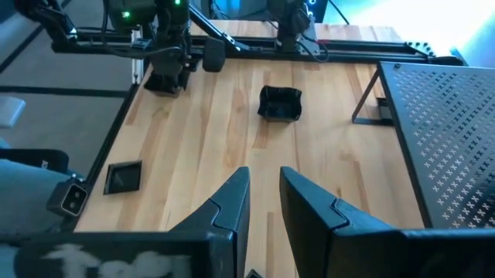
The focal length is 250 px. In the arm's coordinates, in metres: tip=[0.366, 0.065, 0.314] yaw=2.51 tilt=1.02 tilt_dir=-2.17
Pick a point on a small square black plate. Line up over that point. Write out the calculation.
Small square black plate: at (124, 172)
Where the gripper would land: below the picture
Gap right in the picture ~ -0.257 m
Gap up in the picture ~ 0.184 m
Picture right, in the arm's axes = (cos(yaw), sin(yaw)) = (cos(2.51), sin(2.51)) = (-0.807, 0.590)
Picture up, in the arm's axes = (-sin(yaw), cos(yaw)) = (-0.590, -0.807)
Move = gap right * picture right + gap up * picture up = -0.257 * (-0.807, 0.590) + 0.184 * (-0.590, -0.807) = (0.099, -0.300) m
Target = tip + move = (0.366, 0.065) + (0.099, -0.300) = (0.465, -0.235) m
Length of the move = sqrt(0.099**2 + (-0.300)**2) = 0.316 m
Lined up before the move (within 0.02 m)? 0.316 >= 0.02, so no
